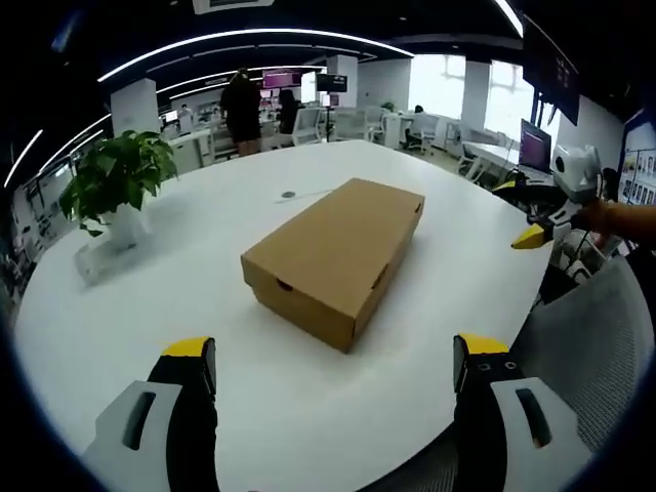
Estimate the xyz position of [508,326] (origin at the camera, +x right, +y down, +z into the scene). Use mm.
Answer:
(278, 132, 246)

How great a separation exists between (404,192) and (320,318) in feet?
0.939

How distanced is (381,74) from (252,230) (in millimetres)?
6787

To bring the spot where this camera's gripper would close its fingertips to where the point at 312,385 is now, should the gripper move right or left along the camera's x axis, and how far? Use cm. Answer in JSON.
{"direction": "left", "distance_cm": 2.4}

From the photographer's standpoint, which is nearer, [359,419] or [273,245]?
[359,419]

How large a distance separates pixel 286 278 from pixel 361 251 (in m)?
0.092

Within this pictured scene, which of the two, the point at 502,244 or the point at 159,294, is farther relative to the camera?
the point at 502,244

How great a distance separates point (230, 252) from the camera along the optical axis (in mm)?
386

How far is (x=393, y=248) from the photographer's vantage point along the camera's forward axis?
0.259 metres

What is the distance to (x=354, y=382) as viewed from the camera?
21.0 centimetres

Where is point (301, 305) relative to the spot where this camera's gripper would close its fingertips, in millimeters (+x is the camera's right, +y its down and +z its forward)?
(-33, 15, 98)

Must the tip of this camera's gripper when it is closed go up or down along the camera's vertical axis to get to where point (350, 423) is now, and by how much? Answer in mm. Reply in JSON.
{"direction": "down", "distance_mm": 139}

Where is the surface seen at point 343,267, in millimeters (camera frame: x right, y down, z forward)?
(9, 25, 233)

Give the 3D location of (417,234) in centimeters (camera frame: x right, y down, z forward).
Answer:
(17.5, -2.1, 44.0)

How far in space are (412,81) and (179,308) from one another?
6.348 metres

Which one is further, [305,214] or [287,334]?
[305,214]

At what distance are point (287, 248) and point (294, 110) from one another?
2848 mm

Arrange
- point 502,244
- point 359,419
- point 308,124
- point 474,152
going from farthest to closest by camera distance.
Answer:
point 308,124 → point 474,152 → point 502,244 → point 359,419

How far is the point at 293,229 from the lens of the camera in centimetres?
28.8

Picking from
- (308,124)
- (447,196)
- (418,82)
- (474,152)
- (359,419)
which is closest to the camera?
(359,419)

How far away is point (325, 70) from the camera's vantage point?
209.36 inches

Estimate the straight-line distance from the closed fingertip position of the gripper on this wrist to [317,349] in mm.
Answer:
146

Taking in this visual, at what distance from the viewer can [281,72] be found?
246.8cm

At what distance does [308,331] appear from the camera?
25.8cm

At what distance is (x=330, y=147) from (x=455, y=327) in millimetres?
1020

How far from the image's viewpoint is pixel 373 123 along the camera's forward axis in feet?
11.458

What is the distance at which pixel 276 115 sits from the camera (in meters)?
2.794
